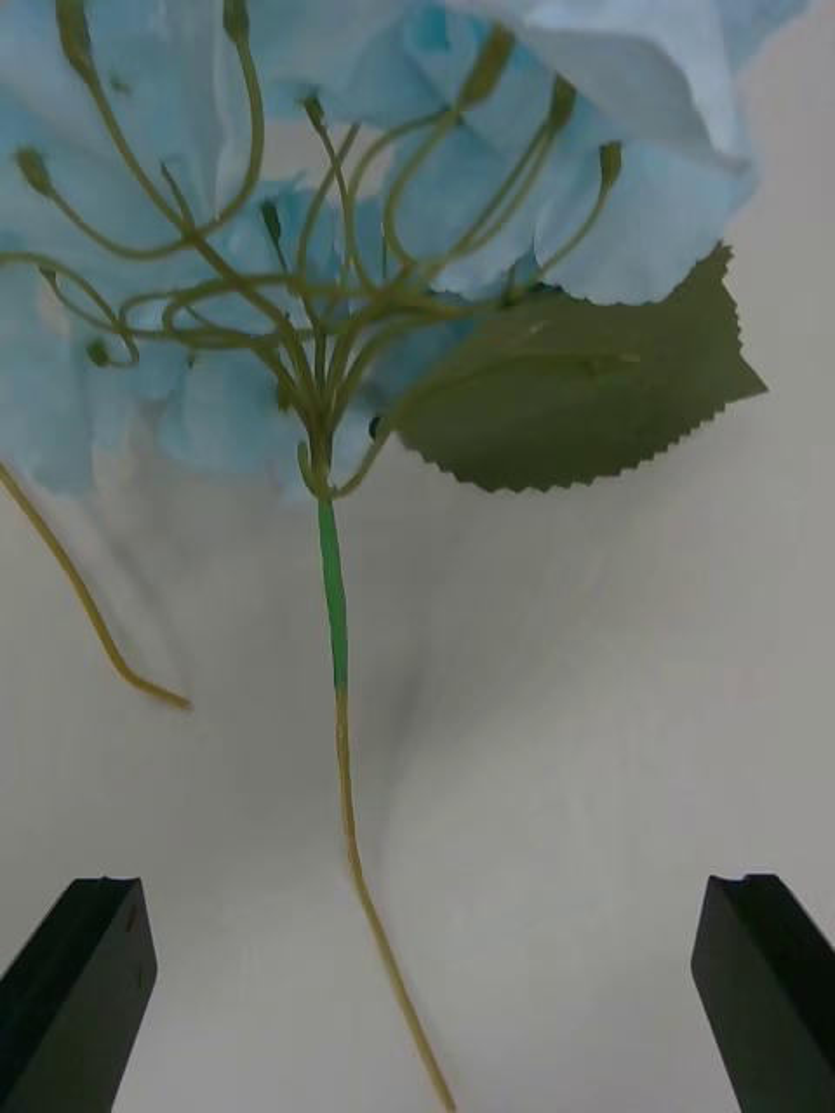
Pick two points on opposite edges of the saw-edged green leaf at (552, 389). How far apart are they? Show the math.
Real span ≈ 9.7 cm
Endpoints: (398, 431), (739, 339)
Span in the image = √((739 - 398)² + (431 - 339)²) = 353 px
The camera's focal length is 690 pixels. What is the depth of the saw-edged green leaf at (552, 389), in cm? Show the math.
Depth = focal length × real span / span in the image = 690 × 9.7 / 353 = 19.0 cm
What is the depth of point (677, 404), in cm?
18.8
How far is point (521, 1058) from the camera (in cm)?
18.9
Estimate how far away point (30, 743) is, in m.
0.198
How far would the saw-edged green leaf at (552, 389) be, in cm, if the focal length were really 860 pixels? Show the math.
Depth = focal length × real span / span in the image = 860 × 9.7 / 353 = 23.6 cm
